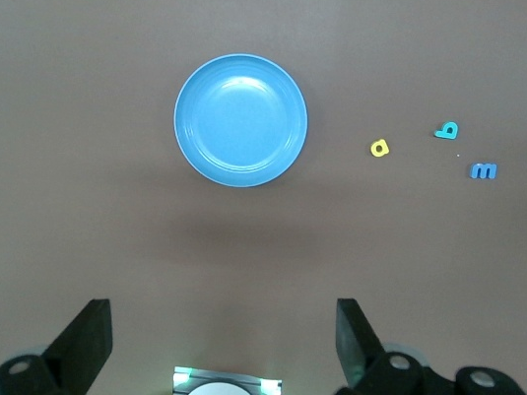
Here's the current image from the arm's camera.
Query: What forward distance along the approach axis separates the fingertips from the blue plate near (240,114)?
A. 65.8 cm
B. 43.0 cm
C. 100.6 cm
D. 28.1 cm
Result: B
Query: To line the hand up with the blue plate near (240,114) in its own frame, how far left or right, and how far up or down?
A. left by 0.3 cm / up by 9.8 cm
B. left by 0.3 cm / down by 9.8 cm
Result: A
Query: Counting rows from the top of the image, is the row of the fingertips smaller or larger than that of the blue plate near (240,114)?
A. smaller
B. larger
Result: B
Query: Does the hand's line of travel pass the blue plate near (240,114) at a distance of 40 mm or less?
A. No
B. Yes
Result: A
